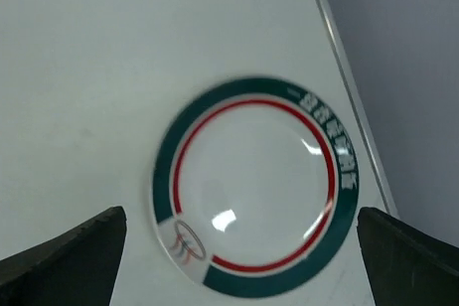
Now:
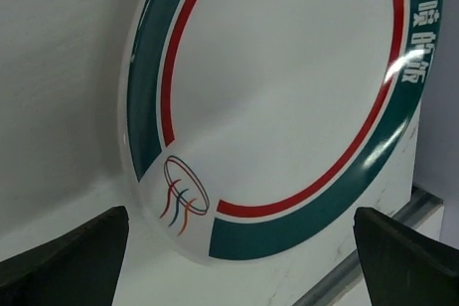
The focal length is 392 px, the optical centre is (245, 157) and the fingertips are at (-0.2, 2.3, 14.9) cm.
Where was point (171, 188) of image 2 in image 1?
[179, 237]
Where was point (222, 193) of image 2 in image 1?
[215, 250]
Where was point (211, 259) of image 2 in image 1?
[206, 290]
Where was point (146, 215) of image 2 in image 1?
[159, 243]
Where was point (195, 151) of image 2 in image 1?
[195, 221]
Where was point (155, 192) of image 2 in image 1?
[167, 235]
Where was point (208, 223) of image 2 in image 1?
[204, 265]
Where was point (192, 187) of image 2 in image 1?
[194, 241]
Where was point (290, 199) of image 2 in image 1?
[269, 265]
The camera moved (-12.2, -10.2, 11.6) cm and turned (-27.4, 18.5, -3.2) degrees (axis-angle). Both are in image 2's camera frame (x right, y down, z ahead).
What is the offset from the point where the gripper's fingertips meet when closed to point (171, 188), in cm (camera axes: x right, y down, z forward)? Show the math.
Match in image 1: (179, 237)
Lens distortion: small
Corrected for the turn = (179, 237) rotated by (27.4, -18.5, 3.2) degrees = (31, 33)
Shift in y = 33 − 188 = -155 px
Pixels from centre = 33 − 157 = -124 px
Depth = (focal length × move down − pixels from centre × move ahead) ÷ shift = (392 × (-10.2) − (-124) × 11.6) ÷ (-155) = (-3998.4 − (-1438.4)) ÷ (-155) = -2560 ÷ (-155) = 16.5 cm
Right of the camera = (x − centre x) × depth ÷ focal length = (171 − 245) × 16.5 ÷ 392 = -3.1 cm
Down from the camera = (y − centre y) × depth ÷ focal length = (188 − 157) × 16.5 ÷ 392 = 1.3 cm
From the fingertips = (right, down, depth) − fingertips = (-3.1, 1.3, 16.5) − (-0.2, 2.3, 14.9) = (-2.9, -1.0, 1.6) cm
Between the fingers? no
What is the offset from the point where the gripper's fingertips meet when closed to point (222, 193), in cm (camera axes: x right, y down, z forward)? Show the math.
Match in image 1: (215, 250)
Lens distortion: small
Corrected for the turn = (215, 250) rotated by (27.4, -18.5, 3.2) degrees = (77, 51)
Shift in x = 77 − 222 = -145 px
Pixels from centre = 77 − 245 = -168 px
Depth = (focal length × move right − pixels from centre × move ahead) ÷ shift = (392 × (-12.2) − (-168) × 11.6) ÷ (-145) = (-4782.4 − (-1948.8)) ÷ (-145) = -2833.6 ÷ (-145) = 19.5 cm
Right of the camera = (x − centre x) × depth ÷ focal length = (222 − 245) × 19.5 ÷ 392 = -1.1 cm
Down from the camera = (y − centre y) × depth ÷ focal length = (193 − 157) × 19.5 ÷ 392 = 1.8 cm
From the fingertips = (right, down, depth) − fingertips = (-1.1, 1.8, 19.5) − (-0.2, 2.3, 14.9) = (-0.9, -0.5, 4.6) cm
Between the fingers? no
